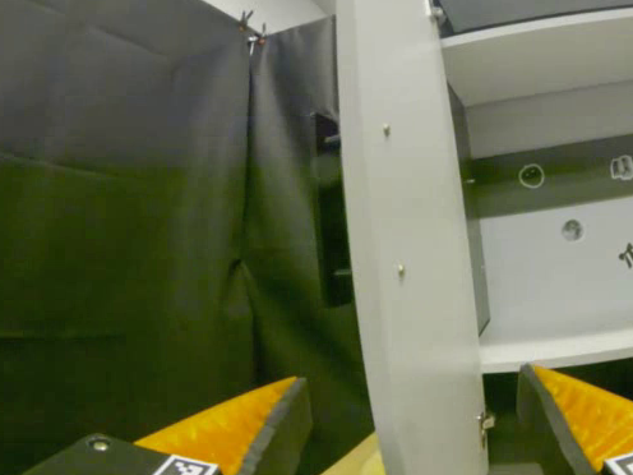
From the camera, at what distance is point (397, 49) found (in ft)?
0.992

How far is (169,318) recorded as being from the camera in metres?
0.980

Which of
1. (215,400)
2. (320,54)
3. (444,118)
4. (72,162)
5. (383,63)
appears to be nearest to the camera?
(383,63)

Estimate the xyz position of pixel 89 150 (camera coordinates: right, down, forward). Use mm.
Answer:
(-548, -201, 845)

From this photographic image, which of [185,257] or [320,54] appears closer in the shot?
[185,257]

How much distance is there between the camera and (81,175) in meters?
0.826

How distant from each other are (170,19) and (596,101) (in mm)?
1197

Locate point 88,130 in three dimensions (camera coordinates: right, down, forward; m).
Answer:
(-0.561, -0.252, 0.843)

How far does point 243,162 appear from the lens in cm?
128.0

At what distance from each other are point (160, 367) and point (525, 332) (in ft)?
2.700

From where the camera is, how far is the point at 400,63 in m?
0.306

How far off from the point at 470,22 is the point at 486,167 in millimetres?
334

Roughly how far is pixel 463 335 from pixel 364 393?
2.576 feet

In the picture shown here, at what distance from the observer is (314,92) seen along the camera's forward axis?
1.217m

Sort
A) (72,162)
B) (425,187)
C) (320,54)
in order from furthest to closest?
(320,54) → (72,162) → (425,187)

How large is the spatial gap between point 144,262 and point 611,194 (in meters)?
1.028

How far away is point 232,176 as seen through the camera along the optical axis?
4.049 feet

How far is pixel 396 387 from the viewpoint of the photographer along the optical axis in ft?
0.747

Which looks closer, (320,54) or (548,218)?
(548,218)

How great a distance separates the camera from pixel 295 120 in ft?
4.038

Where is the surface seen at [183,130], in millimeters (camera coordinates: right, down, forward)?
(-393, -324, 1092)

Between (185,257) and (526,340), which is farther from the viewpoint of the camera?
(185,257)

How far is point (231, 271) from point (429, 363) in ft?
3.111
